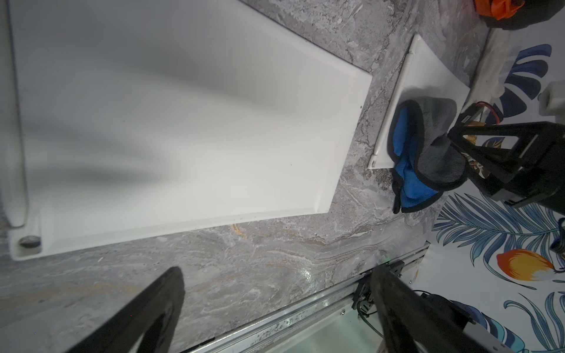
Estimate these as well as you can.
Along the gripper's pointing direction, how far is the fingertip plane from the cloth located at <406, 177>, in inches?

8.1

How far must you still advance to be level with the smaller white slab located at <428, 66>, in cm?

23.1

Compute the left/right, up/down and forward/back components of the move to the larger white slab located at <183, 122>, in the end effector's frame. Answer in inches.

2.5 to the left, 2.2 up, 2.5 forward

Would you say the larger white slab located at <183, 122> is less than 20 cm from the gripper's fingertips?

Yes.

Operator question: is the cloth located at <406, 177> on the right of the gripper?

Yes.

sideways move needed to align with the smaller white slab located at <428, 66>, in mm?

199 to the right

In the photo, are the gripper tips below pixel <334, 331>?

No.

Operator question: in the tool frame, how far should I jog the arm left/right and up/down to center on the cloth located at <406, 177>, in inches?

7.7 to the right, 2.4 down

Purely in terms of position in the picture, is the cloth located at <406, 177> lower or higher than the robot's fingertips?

Higher.

